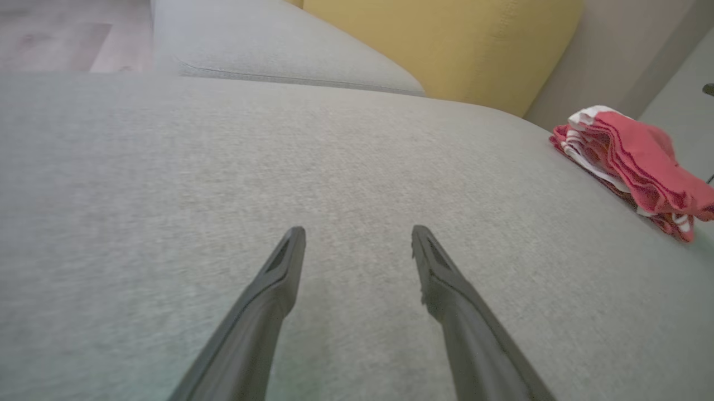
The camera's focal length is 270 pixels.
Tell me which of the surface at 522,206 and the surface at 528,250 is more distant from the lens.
surface at 522,206

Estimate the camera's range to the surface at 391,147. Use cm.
24.5

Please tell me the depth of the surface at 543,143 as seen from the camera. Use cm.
40.6

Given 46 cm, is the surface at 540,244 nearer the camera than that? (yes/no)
Yes

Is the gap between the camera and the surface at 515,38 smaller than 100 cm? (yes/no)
Yes

